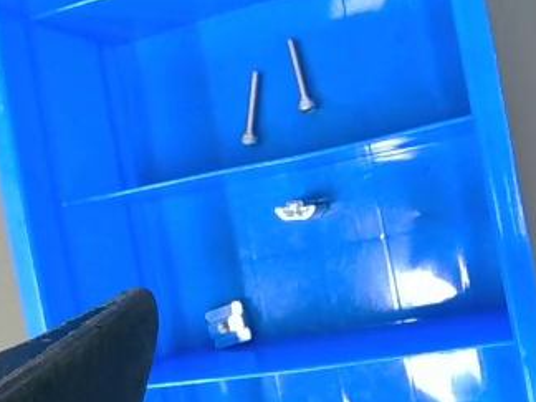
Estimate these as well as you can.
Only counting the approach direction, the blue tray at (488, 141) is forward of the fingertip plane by 71 millimeters.
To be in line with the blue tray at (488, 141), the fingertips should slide 44 millimeters to the right.
